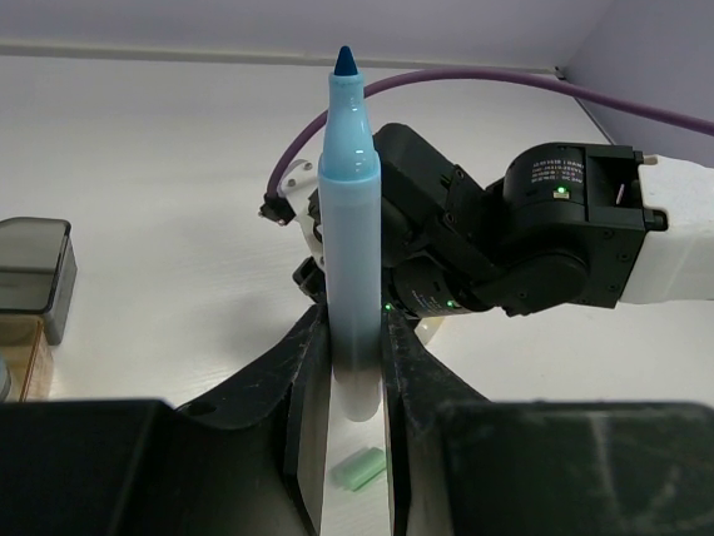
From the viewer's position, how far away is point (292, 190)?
328 mm

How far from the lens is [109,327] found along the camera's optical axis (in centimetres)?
40.7

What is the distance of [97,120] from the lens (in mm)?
520

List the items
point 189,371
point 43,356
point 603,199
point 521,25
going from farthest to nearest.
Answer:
point 521,25 > point 189,371 > point 43,356 > point 603,199

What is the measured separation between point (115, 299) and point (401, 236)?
283mm

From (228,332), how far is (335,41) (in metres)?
0.501

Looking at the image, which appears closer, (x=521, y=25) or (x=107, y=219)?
(x=107, y=219)

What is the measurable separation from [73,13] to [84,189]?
0.257m

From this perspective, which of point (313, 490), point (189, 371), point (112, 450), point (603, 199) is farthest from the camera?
point (189, 371)

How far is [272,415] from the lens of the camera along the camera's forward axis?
0.071 metres

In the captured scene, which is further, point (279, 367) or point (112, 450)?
point (279, 367)

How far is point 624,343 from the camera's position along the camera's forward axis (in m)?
0.576

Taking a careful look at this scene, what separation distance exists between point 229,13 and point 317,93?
5.92 inches

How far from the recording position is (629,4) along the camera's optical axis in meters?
0.829

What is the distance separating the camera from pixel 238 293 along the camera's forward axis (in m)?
0.459

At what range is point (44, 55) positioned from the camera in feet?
1.853

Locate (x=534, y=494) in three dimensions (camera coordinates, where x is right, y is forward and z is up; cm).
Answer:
(1.1, 3.0, -1.4)

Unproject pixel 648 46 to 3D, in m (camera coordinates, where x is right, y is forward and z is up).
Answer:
(0.501, 0.812, 0.380)

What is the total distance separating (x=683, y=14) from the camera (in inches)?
29.62

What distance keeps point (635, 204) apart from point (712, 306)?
587mm

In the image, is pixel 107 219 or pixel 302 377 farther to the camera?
pixel 107 219

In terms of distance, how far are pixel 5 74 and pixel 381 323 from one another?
57.7 centimetres

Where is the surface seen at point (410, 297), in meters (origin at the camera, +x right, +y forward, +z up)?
(0.032, 0.297, -0.018)
